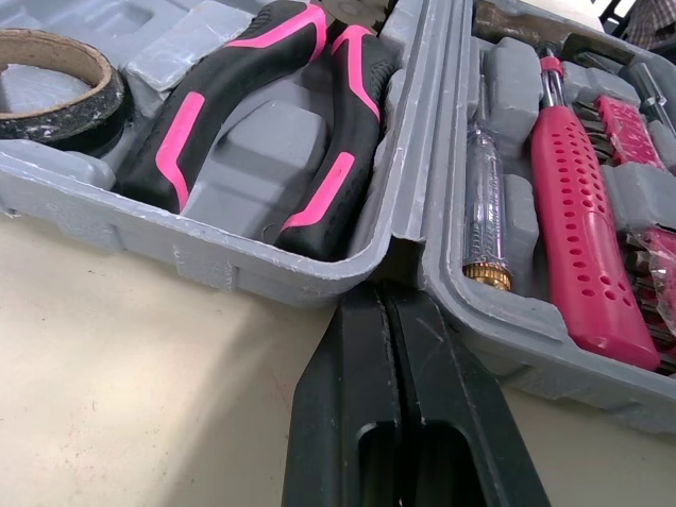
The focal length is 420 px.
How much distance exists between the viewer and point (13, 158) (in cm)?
7.6

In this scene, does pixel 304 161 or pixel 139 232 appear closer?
pixel 139 232

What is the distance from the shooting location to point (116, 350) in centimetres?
8.4

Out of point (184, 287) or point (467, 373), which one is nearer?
point (467, 373)

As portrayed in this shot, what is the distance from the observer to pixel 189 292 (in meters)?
0.095

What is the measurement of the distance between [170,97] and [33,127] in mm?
30

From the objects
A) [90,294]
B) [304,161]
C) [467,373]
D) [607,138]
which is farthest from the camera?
[607,138]

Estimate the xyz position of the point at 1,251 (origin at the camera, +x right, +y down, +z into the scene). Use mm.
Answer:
(-73, 0, 90)

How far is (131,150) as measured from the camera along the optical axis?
0.103 meters

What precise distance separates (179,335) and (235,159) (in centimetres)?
4.8

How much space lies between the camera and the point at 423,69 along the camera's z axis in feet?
0.453

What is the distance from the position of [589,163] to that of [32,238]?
0.152 m

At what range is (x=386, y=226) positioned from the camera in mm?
88

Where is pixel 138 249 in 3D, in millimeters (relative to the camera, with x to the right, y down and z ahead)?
(-42, -1, 87)

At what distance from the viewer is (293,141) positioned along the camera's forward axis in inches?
4.54

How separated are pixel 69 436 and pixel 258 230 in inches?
2.16

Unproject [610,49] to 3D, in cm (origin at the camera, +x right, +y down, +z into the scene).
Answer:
(13.0, -9.7, 19.6)

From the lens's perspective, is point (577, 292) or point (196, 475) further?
point (577, 292)

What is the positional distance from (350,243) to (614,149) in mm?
116

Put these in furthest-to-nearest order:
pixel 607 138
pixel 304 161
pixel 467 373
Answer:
pixel 607 138 → pixel 304 161 → pixel 467 373

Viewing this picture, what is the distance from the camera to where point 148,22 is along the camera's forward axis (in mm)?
141

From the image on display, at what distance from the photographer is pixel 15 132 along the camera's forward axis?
0.277 feet

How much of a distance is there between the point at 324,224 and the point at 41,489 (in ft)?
0.222
